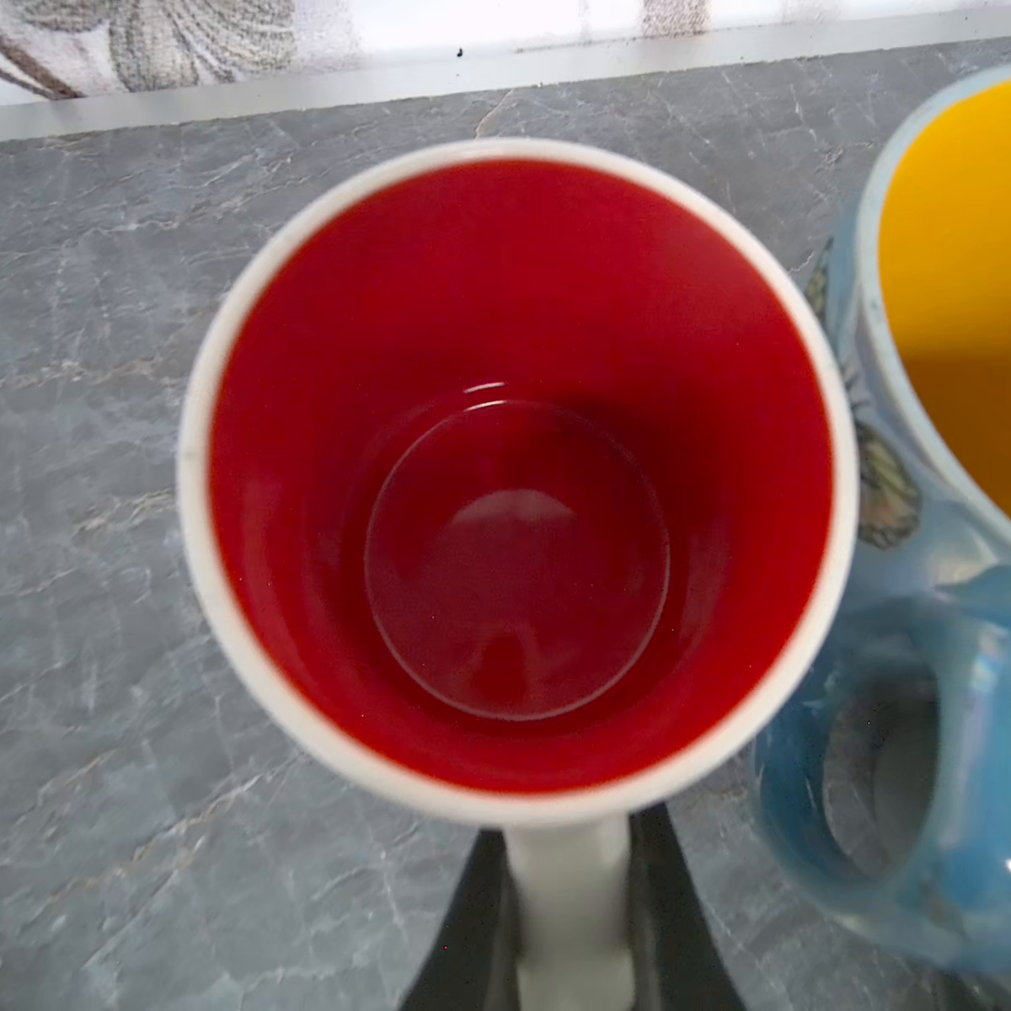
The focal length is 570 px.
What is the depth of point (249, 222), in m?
0.209
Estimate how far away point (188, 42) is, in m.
0.240
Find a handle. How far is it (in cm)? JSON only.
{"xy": [570, 865], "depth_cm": 7.3}
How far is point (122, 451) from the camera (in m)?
0.182
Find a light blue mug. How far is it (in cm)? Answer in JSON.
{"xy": [970, 612], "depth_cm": 7.7}
